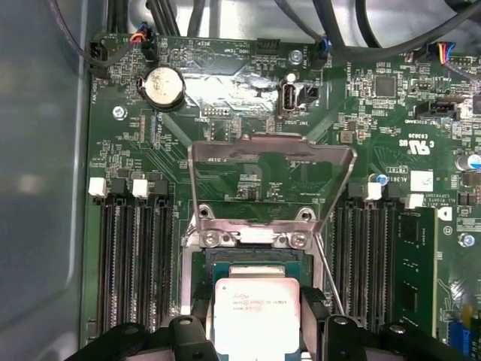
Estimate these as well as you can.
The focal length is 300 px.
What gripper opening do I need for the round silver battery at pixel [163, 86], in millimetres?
24 millimetres.
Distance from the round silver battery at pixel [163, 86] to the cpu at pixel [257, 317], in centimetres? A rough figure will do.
13 centimetres.
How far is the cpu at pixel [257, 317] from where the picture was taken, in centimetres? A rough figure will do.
15 centimetres.
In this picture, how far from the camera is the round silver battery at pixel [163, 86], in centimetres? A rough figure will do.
16 centimetres.
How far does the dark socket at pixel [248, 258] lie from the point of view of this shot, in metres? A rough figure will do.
0.16 metres.
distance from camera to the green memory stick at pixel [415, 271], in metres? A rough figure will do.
0.14 metres.
